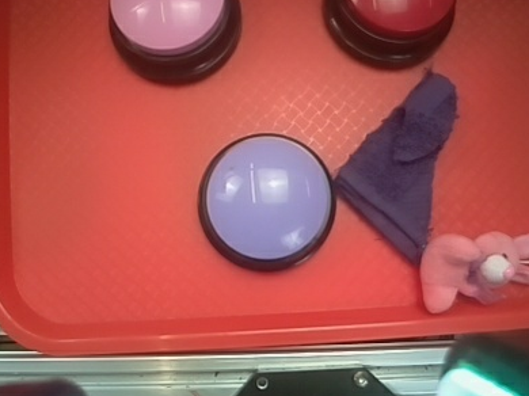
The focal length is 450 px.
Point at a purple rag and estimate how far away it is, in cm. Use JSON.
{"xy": [385, 179], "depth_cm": 28.2}
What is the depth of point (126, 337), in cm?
28.2
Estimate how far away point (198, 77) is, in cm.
29.7
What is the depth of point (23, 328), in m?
0.279
